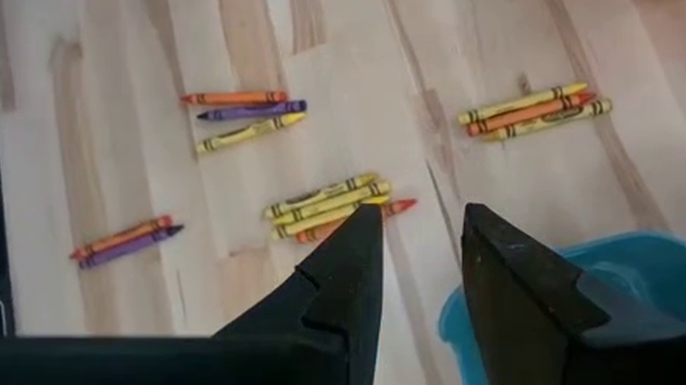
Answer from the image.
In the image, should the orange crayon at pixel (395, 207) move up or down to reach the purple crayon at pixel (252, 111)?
up
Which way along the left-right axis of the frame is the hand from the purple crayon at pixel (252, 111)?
right
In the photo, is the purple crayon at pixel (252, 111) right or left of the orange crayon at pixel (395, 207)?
left
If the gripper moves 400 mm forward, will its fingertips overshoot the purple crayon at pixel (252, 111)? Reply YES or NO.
YES
